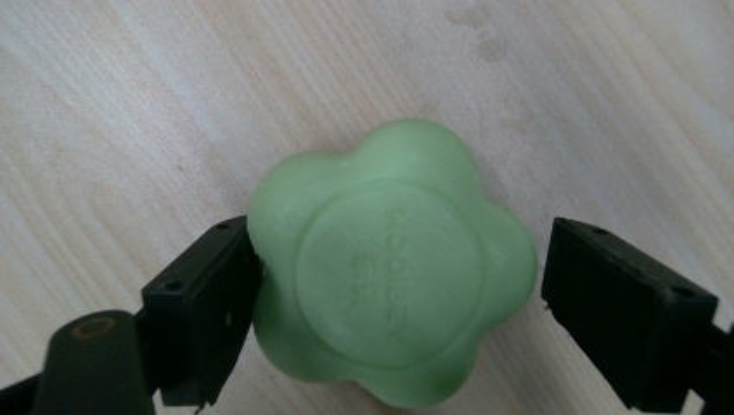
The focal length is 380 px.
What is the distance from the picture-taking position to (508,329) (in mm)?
112

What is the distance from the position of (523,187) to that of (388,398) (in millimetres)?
68

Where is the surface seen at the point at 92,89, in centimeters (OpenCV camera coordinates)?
(-7.4, -3.3, 10.2)

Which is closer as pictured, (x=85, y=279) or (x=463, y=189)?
(x=463, y=189)

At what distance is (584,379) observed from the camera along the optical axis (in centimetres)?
11.5

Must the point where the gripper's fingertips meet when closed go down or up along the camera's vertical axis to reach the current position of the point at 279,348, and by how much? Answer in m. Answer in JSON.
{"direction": "down", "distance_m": 0.022}

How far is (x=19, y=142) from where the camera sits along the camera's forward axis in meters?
0.10

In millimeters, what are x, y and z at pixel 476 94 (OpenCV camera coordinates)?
(31, -32, 104)

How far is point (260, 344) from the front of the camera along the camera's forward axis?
0.07m

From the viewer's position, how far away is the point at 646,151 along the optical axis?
0.351 ft

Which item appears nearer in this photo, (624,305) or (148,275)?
(624,305)

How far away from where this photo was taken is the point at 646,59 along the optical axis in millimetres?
104

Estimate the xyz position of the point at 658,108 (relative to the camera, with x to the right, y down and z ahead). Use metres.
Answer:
(0.083, -0.029, 0.106)

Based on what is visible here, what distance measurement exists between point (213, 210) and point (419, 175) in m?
0.07

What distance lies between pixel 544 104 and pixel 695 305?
6.4 cm

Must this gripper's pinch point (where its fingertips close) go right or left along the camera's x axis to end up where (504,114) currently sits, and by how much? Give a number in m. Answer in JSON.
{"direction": "right", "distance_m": 0.030}

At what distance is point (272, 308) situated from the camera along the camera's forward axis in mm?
73

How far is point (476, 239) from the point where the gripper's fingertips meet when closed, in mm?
40

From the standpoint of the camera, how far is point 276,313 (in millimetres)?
77

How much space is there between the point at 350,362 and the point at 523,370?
66 millimetres

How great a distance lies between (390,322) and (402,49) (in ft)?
0.24

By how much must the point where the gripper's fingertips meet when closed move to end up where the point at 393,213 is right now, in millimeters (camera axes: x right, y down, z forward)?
(-4, -7, -40)

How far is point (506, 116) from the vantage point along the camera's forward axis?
105mm

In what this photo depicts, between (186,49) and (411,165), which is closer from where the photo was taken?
(411,165)

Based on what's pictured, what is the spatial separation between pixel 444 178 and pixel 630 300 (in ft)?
0.13
